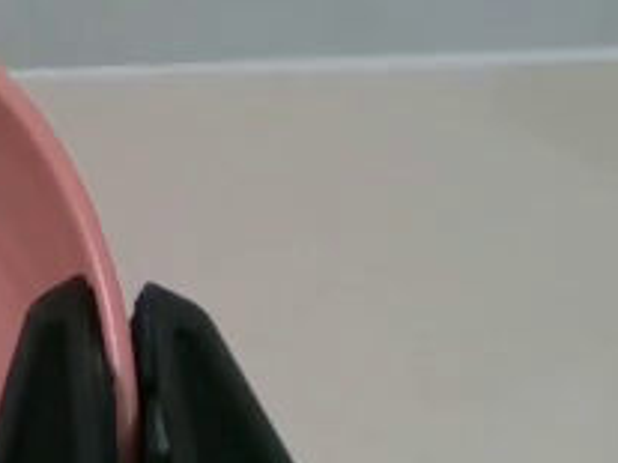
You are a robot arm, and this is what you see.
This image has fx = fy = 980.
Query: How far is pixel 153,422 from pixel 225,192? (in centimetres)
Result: The distance is about 48.2 cm.
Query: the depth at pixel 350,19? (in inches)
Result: Pixel 350,19 sits about 28.0 in away.
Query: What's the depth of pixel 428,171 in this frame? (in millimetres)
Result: Around 585 mm.
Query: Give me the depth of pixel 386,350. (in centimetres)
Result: Close to 45.2 cm.
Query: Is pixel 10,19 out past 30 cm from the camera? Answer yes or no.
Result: Yes.
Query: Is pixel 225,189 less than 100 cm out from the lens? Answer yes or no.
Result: Yes.
